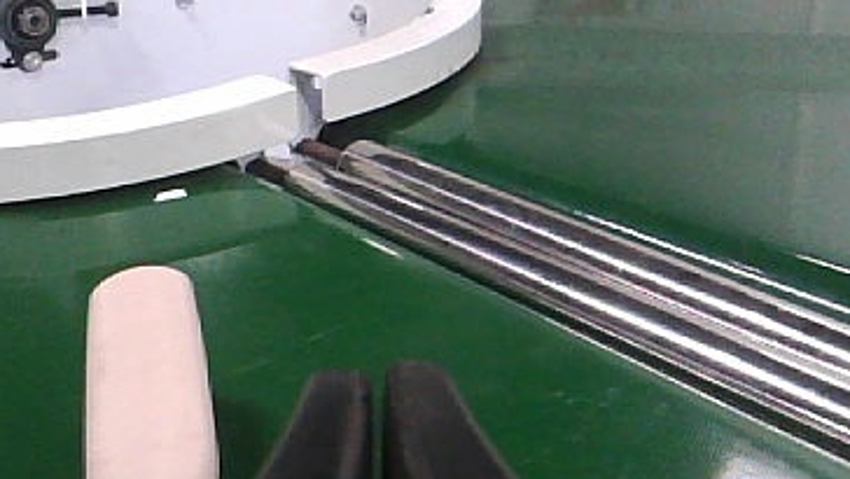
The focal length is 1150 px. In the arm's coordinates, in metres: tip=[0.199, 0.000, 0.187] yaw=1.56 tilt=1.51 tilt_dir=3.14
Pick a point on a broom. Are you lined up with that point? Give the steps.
Broom: at (150, 447)
Where the gripper would land, going straight down: below the picture
Offset right in the picture ~ -0.062 m
Offset up in the picture ~ 0.163 m
Picture right, in the arm's axes = (cos(yaw), sin(yaw)) = (cos(1.56), sin(1.56)) = (0.011, 1.000)
Picture up, in the arm's axes = (-sin(yaw), cos(yaw)) = (-1.000, 0.011)
Move = offset right * picture right + offset up * picture up = -0.062 * (0.011, 1.000) + 0.163 * (-1.000, 0.011) = (-0.164, -0.060) m
New position = tip + move = (0.199, 0.000) + (-0.164, -0.060) = (0.035, -0.060) m
Distance to move = sqrt((-0.164)**2 + (-0.060)**2) = 0.175 m
Lined up (within 0.02 m)? 0.175 >= 0.02, so no
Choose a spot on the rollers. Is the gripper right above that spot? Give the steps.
Rollers: at (741, 318)
Where the gripper would land, going straight down: below the picture
Offset right in the picture ~ 0.159 m
Offset up in the picture ~ 0.328 m
Picture right, in the arm's axes = (cos(yaw), sin(yaw)) = (cos(1.56), sin(1.56)) = (0.011, 1.000)
Picture up, in the arm's axes = (-sin(yaw), cos(yaw)) = (-1.000, 0.011)
Move = offset right * picture right + offset up * picture up = 0.159 * (0.011, 1.000) + 0.328 * (-1.000, 0.011) = (-0.326, 0.163) m
New position = tip + move = (0.199, 0.000) + (-0.326, 0.163) = (-0.127, 0.163) m
Distance to move = sqrt((-0.326)**2 + 0.163**2) = 0.364 m
Lined up (within 0.02 m)? 0.364 >= 0.02, so no
